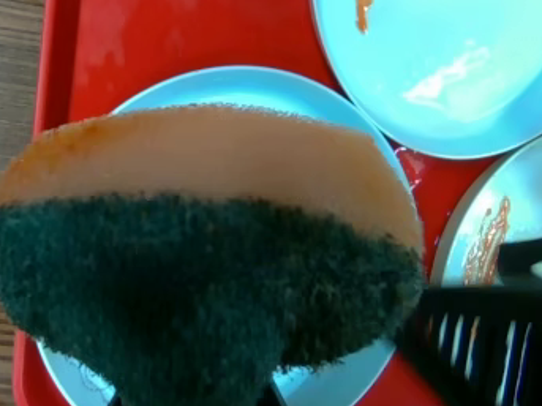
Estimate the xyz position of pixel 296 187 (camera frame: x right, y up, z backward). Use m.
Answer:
(0.003, 0.002, -0.066)

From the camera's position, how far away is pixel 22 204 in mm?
62

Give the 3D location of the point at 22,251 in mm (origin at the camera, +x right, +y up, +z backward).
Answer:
(-32, -6, -63)

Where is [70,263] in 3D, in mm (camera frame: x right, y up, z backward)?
(-25, -8, -62)

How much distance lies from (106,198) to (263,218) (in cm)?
1.9

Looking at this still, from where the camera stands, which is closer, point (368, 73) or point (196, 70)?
point (196, 70)

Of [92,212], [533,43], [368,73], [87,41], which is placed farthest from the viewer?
[533,43]

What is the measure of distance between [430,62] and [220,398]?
0.795ft

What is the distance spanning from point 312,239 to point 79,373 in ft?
0.64

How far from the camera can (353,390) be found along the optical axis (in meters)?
0.27

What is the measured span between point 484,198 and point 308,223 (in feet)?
0.85

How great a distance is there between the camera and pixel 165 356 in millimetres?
65

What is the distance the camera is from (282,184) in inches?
2.57

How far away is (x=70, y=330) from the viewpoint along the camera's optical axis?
0.218 ft

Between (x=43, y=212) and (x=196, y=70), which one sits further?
(x=196, y=70)

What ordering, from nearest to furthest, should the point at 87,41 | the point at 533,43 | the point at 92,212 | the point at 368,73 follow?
the point at 92,212 < the point at 87,41 < the point at 368,73 < the point at 533,43

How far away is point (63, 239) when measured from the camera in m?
0.06

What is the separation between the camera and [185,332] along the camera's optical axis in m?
0.06

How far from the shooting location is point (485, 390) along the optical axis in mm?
149

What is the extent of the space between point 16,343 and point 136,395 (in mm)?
171

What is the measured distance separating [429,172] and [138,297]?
0.25m

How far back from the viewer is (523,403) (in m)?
0.14
